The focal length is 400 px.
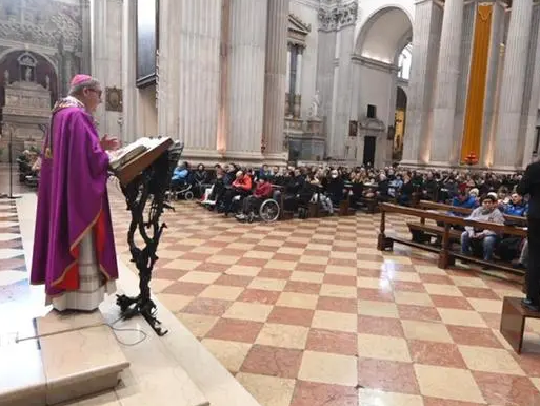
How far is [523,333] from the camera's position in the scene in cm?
319

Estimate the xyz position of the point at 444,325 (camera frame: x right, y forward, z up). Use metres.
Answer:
(1.57, 3.48, -1.09)

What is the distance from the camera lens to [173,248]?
226 inches

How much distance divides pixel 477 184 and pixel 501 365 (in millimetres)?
11734

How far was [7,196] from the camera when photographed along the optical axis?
8.84 m

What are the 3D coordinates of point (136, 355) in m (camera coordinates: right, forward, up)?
(-0.76, 2.40, -0.88)

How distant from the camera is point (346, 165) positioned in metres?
20.9

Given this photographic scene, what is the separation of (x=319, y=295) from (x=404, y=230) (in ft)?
15.1

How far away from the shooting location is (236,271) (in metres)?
4.80

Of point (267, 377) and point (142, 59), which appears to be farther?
point (142, 59)

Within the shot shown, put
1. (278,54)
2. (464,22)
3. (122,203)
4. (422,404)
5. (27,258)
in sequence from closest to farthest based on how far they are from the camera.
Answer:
1. (422,404)
2. (27,258)
3. (122,203)
4. (278,54)
5. (464,22)

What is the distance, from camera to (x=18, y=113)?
20190 mm

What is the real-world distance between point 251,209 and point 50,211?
566cm

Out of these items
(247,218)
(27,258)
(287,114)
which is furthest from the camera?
(287,114)

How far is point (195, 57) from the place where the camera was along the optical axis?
10.6 meters

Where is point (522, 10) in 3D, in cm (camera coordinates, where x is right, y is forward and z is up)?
(1008, 1528, 766)

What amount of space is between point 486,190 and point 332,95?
451 inches

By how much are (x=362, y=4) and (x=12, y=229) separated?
64.3ft

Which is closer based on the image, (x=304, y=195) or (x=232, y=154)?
(x=304, y=195)

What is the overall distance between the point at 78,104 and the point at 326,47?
21.1 m

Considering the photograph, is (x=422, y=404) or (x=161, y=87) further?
(x=161, y=87)

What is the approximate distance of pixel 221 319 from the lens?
348 centimetres

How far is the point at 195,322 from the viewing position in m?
3.42
